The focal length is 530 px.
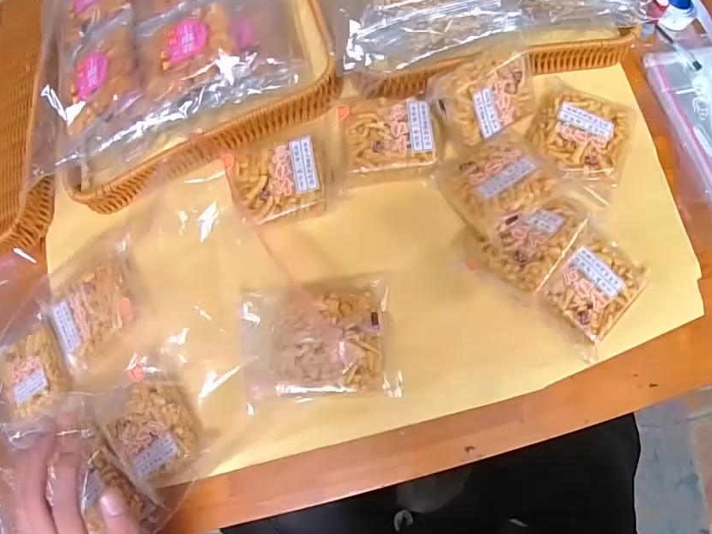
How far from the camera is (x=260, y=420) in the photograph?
0.38 meters

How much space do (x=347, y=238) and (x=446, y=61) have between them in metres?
0.15

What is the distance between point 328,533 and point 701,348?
0.40 m

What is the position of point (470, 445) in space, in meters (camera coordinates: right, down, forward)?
(0.081, 0.129, 0.364)

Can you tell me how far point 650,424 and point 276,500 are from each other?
0.94 m

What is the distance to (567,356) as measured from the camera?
36.6cm

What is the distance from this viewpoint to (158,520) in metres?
0.36

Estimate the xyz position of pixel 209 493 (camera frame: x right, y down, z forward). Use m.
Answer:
(-0.123, 0.167, 0.377)

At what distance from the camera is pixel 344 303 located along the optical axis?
37.8 cm

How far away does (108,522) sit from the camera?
26.9 cm

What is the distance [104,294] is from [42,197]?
13.1cm

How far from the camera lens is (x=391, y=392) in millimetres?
368

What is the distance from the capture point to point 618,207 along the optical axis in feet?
1.25

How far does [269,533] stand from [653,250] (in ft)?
1.57

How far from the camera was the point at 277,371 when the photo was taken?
37.6 centimetres

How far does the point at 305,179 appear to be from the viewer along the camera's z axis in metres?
0.39

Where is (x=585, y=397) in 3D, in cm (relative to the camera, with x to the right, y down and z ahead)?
(17.0, 9.6, 36.0)

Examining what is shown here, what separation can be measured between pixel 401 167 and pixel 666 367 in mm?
257
